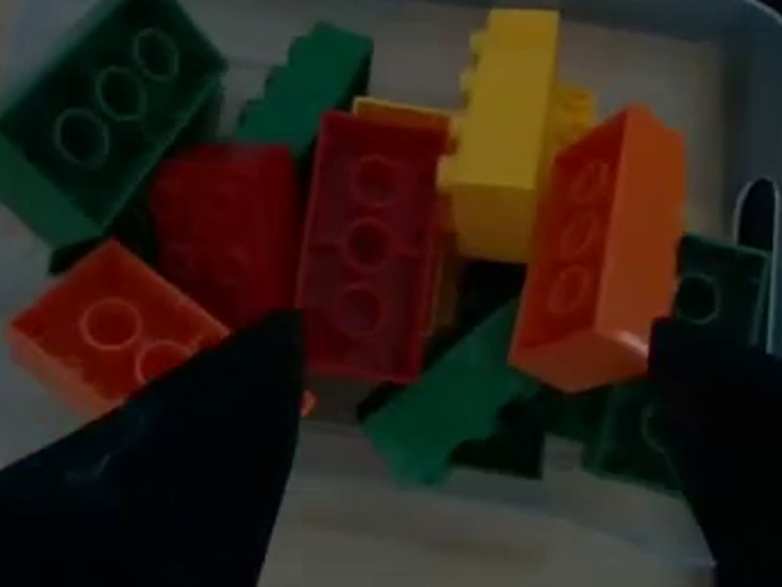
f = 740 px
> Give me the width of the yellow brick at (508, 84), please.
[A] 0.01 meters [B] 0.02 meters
B
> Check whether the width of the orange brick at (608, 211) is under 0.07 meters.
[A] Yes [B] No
A
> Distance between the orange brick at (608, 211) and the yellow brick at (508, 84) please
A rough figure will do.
0.04 meters
